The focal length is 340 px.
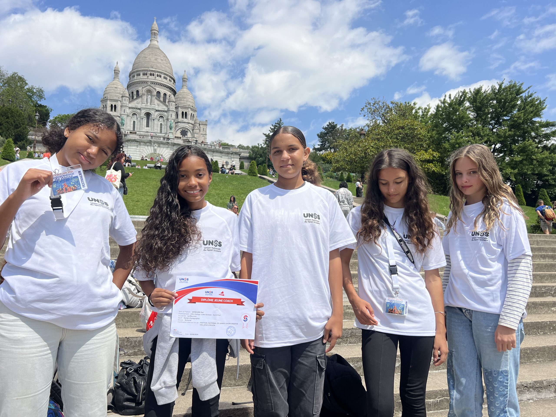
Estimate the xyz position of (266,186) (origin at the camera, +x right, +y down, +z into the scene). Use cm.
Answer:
(-8, -15, 237)

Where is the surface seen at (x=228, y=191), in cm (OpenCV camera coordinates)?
(-281, -95, 1961)

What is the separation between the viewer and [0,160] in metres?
21.5

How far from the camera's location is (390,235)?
2.32m

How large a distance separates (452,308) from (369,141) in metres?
20.0

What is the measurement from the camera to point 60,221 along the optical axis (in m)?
1.78

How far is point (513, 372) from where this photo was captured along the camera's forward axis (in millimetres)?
2236

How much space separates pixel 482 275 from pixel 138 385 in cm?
278

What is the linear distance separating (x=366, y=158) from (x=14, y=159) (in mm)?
24281

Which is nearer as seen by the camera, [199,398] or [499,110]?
[199,398]

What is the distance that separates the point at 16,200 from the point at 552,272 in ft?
25.6

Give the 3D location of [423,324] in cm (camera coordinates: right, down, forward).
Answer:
(91, 73, 216)

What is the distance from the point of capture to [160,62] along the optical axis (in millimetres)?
76438

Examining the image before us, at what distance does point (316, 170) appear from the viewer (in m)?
4.41

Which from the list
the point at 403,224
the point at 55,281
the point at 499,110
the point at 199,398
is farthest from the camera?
the point at 499,110

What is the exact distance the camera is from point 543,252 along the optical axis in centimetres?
738

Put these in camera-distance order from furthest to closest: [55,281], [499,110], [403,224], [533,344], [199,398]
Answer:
[499,110] > [533,344] > [403,224] > [199,398] > [55,281]

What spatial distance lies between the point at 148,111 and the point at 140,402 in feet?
244

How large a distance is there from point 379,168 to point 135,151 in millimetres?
56079

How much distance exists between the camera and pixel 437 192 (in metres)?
28.8

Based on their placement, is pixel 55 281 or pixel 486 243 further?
pixel 486 243

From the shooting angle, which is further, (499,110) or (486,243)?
(499,110)

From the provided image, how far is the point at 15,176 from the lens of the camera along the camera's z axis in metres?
1.78
